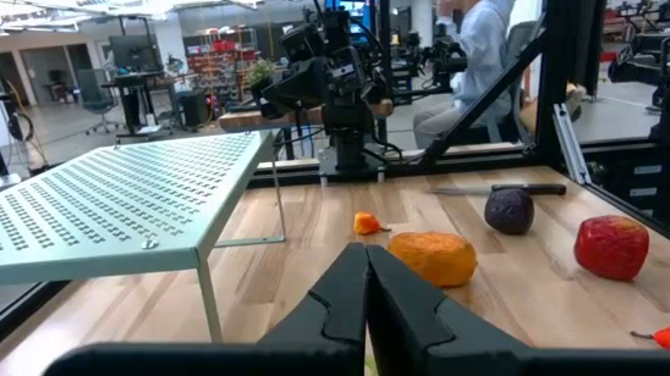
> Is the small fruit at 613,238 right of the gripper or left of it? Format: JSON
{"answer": "right"}
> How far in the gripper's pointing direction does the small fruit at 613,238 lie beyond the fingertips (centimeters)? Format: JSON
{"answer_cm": 24.6}
